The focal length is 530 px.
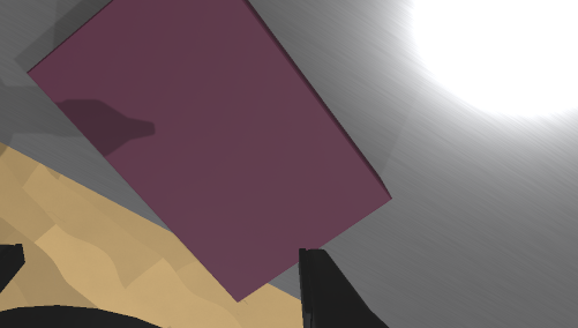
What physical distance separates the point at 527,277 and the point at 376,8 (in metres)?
0.19

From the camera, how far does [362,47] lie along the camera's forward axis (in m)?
0.28

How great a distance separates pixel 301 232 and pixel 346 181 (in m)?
0.04

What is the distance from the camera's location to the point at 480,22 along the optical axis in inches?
10.89

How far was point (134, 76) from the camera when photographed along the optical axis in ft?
0.81

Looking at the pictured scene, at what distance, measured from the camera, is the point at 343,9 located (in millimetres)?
271

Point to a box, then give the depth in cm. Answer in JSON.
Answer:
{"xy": [211, 120], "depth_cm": 25.6}

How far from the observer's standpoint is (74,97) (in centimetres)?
24.9

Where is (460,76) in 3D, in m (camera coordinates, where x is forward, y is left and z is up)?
(0.286, -0.092, 0.047)

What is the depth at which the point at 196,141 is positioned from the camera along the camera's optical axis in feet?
0.85

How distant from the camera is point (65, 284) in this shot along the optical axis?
320 millimetres

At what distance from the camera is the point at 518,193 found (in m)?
0.31

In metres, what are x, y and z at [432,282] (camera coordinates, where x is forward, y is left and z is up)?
(0.328, -0.087, -0.072)
